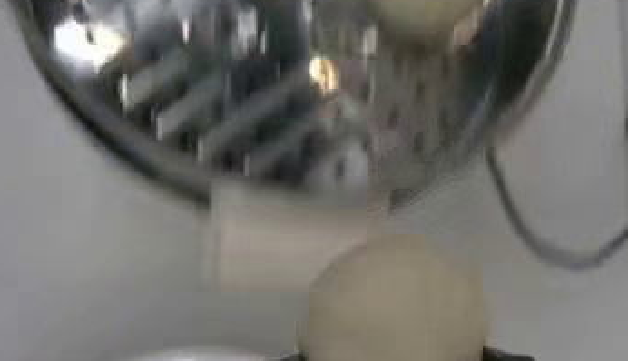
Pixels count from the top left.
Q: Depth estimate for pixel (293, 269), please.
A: 28.1 cm or so.
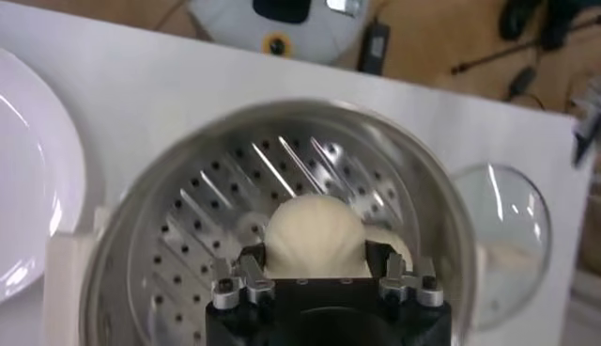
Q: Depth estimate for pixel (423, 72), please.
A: 128.3 cm or so.
